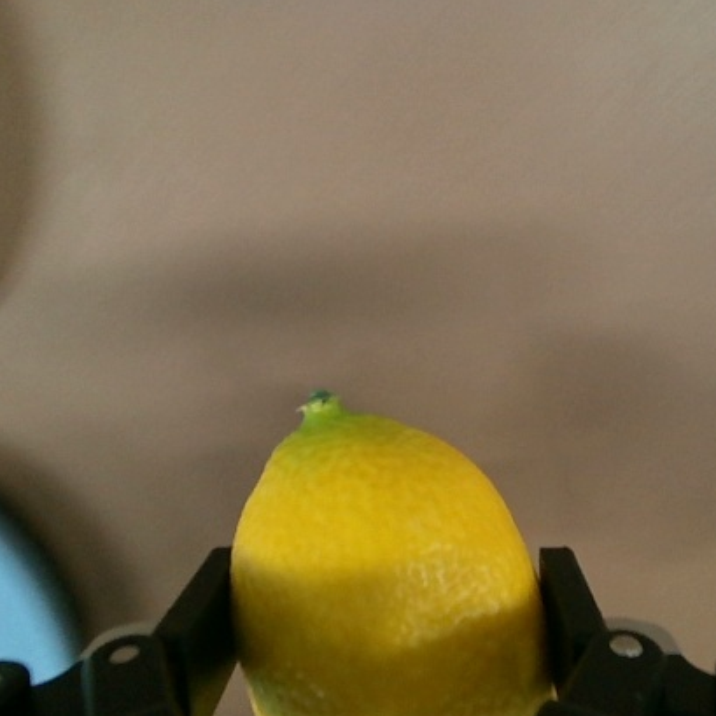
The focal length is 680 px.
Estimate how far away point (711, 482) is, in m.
0.222
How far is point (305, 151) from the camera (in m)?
0.211
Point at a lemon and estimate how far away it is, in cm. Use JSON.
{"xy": [389, 608], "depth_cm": 11.7}
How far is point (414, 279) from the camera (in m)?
0.217
